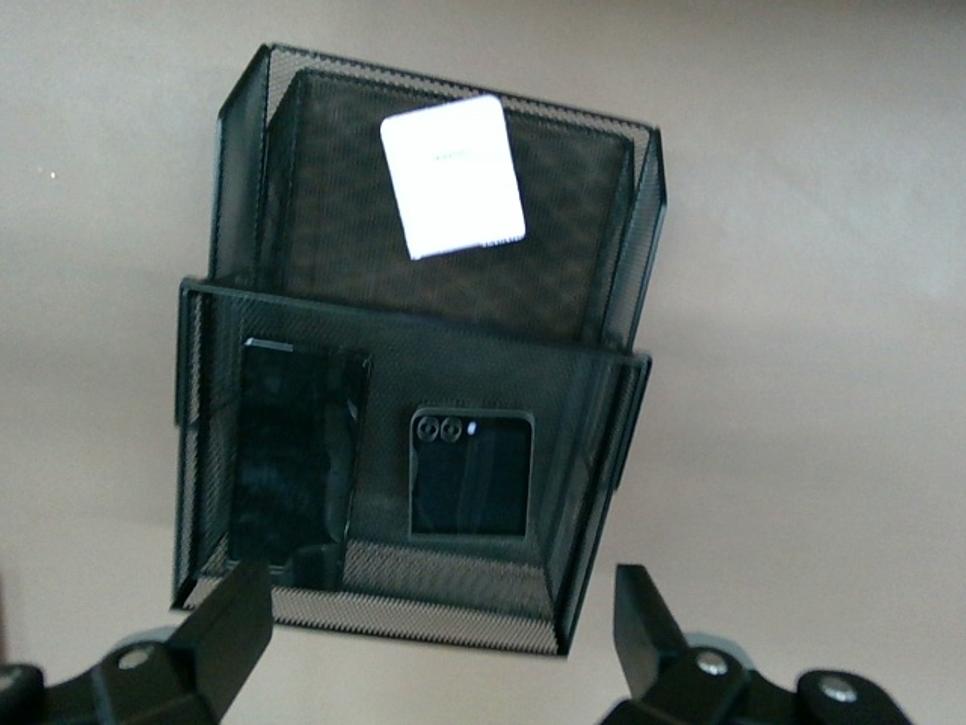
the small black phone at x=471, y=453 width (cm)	6.9
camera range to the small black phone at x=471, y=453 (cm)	33.8
